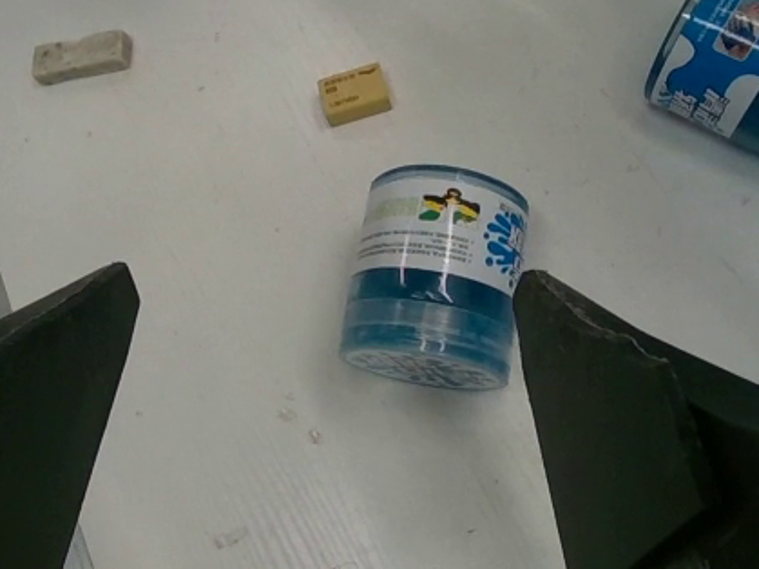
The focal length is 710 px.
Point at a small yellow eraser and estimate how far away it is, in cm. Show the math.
Pixel: (355, 93)
Edge pixels: (323, 104), (386, 85)
Size in pixels = √((386 − 323)² + (104 − 85)²) = 66 px
True size ≈ 3.2 cm
Depth = focal length × true size ÷ size in pixels = 710 × 3.2 ÷ 66 = 34.4 cm
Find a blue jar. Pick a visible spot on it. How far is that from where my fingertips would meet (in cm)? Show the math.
Where the fingertips would meet: at (323, 287), depth ≈ 14.9 cm
Blue jar: at (444, 229), depth ≈ 25.2 cm
Ahead = object depth − fingertip depth = 25.2 − 14.9 = 10.3 cm
Right of the fingertips ≈ 3.8 cm
Down from the fingertips ≈ -0.9 cm
Distance = √(ahead² + right² + down²) = √(10.3² + 3.8² + (-0.9)²) = 11.0 cm
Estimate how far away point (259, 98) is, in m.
0.369
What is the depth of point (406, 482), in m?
0.280
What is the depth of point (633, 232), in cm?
30.3
